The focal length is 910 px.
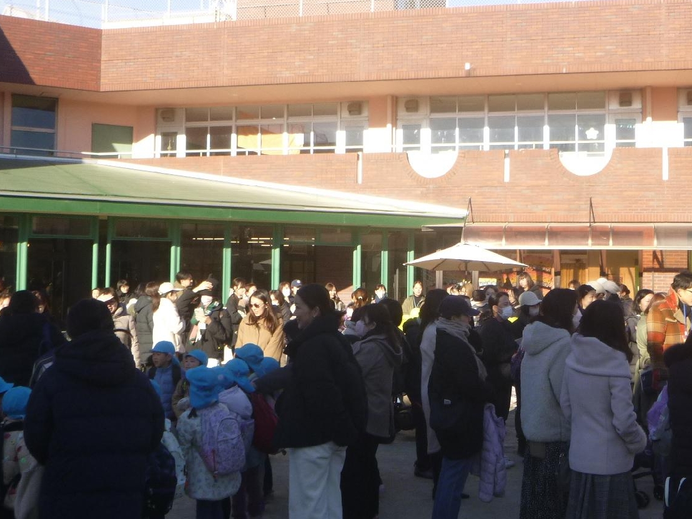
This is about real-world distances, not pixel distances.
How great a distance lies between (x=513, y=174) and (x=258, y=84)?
251 inches

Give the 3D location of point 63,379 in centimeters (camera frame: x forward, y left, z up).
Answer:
(411, 125, -53)

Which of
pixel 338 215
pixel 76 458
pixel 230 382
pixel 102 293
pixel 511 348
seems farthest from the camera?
pixel 338 215

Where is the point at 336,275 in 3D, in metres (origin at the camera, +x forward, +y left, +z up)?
(20.52, 0.21, -0.36)

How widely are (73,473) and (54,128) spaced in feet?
67.8

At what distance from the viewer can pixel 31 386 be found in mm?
6258

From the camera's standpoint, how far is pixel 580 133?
2104 cm

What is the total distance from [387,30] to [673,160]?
23.0 ft

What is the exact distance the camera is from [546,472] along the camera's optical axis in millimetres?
5638

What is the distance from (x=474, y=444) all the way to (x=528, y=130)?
1639 cm

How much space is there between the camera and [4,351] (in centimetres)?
662

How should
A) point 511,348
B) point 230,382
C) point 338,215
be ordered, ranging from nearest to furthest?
point 230,382, point 511,348, point 338,215

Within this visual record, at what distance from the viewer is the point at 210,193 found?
59.9 feet

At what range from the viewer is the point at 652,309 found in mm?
8241

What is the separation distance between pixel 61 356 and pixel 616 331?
2999 mm

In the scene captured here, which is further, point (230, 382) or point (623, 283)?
point (623, 283)

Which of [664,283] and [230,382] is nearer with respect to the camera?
[230,382]

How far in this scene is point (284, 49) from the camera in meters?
21.2

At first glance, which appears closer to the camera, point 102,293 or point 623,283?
point 102,293

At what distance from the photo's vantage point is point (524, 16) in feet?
65.1

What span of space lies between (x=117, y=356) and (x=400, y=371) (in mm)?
4626

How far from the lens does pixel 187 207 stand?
16597 mm

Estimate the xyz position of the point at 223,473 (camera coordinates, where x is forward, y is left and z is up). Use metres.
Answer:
(5.85, 0.78, -1.36)
